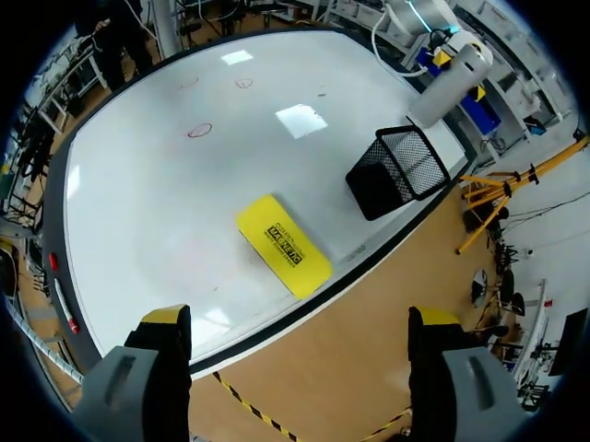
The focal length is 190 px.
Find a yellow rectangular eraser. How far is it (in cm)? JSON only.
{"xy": [265, 223], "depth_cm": 19.8}
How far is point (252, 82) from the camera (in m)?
0.278
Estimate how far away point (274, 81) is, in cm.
28.5
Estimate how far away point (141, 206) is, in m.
0.201
